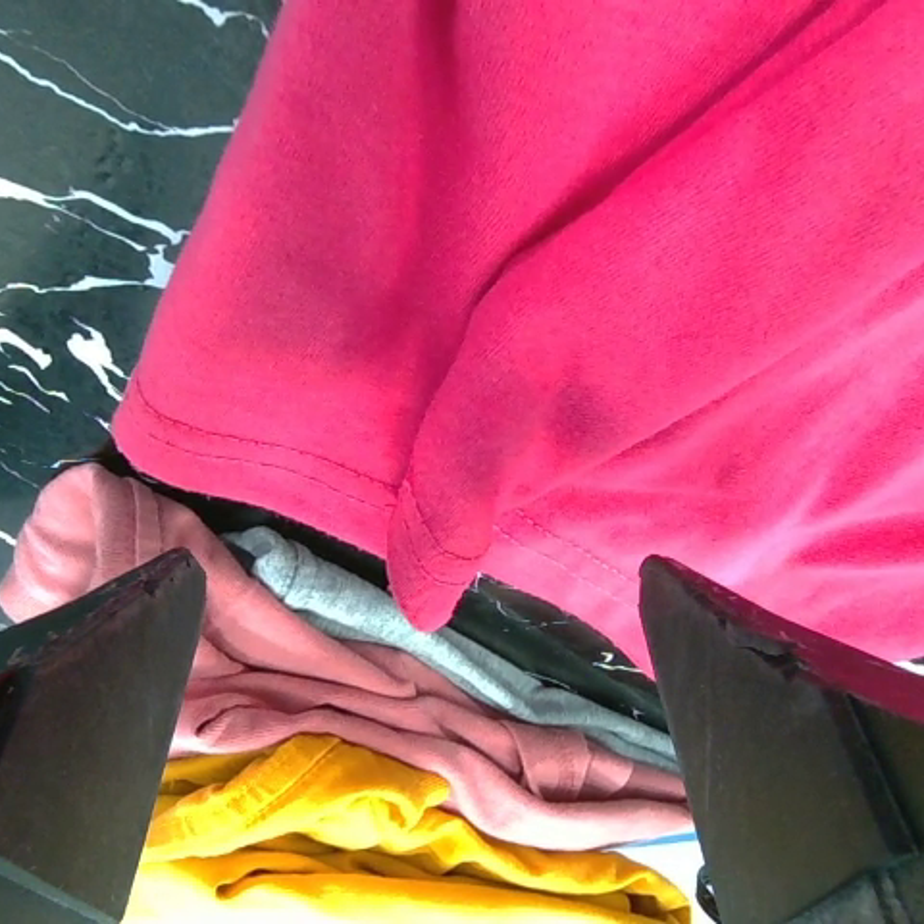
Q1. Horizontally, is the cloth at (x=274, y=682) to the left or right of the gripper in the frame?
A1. left

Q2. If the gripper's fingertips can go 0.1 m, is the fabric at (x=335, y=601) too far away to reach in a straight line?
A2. no

